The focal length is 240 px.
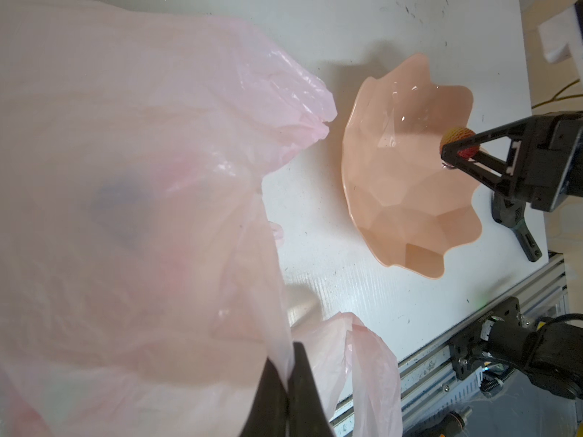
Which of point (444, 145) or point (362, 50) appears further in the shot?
point (362, 50)

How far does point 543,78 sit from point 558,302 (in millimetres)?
461

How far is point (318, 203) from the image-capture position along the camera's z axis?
31.3 centimetres

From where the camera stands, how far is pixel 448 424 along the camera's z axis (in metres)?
0.378

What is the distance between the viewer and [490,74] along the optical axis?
1.484 feet

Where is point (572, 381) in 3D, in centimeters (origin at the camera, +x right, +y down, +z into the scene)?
(36.8, 20.0, 32.2)

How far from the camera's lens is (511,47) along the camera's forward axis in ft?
1.569

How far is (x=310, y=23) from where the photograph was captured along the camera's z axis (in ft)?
1.004

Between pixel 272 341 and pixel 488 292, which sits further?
pixel 488 292

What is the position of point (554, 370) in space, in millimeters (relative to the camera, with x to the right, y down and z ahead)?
(362, 196, 339)

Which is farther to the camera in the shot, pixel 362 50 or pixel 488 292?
pixel 488 292

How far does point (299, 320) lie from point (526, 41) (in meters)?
0.726

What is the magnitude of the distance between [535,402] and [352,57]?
73.0cm

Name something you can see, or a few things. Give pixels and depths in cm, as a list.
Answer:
- fruit (459,133): 28.5 cm

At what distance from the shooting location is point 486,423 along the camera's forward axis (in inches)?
17.63

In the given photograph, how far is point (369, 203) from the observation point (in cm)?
33.8

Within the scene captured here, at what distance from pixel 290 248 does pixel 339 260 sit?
7.3cm

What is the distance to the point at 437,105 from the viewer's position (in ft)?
1.153
